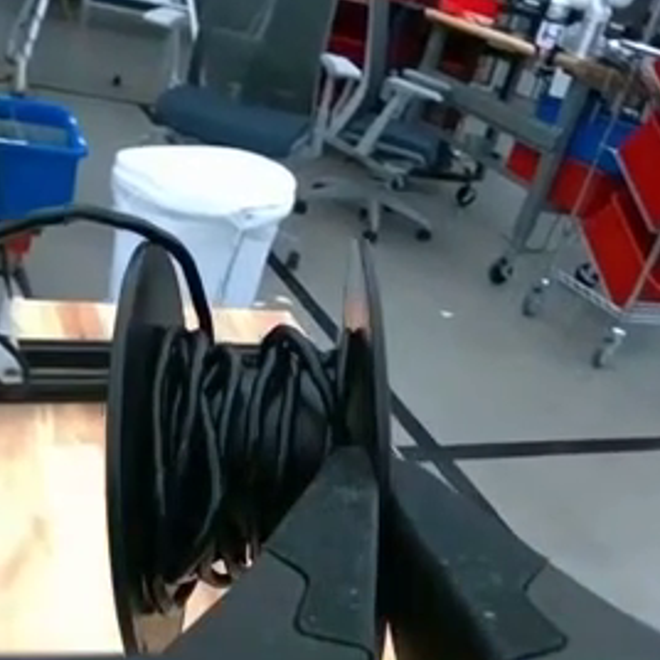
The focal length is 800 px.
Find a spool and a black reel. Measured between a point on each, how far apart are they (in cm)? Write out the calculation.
Spool: pixel (148, 318), depth ≈ 12.1 cm
Black reel: pixel (232, 417), depth ≈ 12.3 cm
Gap in the image plane ≈ 2.0 cm
Depth gap = 12.3 − 12.1 = 0.2 cm
Total distance = √(gap in the image plane² + depth gap²) = √(2.0² + 0.2²) = 2.0 cm
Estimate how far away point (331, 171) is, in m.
3.816
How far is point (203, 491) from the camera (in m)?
0.121
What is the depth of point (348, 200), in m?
3.874
